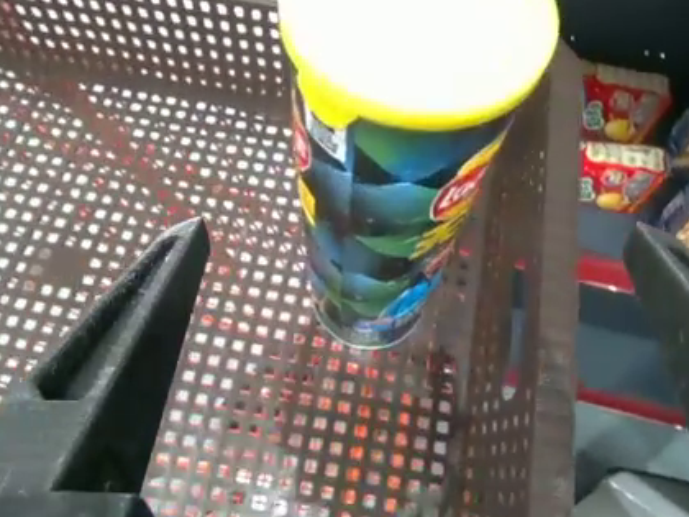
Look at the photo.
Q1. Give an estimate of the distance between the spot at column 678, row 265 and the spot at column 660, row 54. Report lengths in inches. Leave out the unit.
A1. 27.0

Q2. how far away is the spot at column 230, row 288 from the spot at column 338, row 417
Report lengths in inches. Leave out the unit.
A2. 3.8

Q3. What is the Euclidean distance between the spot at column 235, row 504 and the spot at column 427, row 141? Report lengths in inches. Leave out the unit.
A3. 8.5

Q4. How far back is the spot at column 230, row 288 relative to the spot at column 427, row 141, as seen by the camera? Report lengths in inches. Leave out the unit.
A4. 7.4

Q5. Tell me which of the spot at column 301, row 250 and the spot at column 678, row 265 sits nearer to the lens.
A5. spot at column 678, row 265

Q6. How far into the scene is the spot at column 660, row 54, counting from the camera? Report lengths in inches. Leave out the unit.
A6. 25.6

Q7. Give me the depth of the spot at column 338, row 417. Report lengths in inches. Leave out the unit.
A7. 11.2

